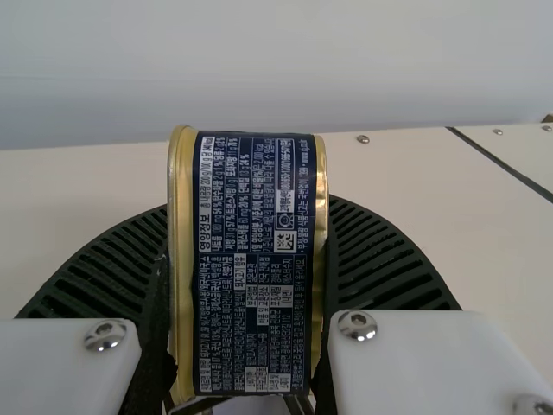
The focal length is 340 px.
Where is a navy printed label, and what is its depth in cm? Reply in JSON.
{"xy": [254, 179], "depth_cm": 9.9}
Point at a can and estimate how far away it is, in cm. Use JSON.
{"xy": [191, 146], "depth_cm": 9.8}
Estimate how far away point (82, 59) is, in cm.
26.2
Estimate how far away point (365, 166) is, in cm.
33.1
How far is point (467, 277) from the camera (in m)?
0.25
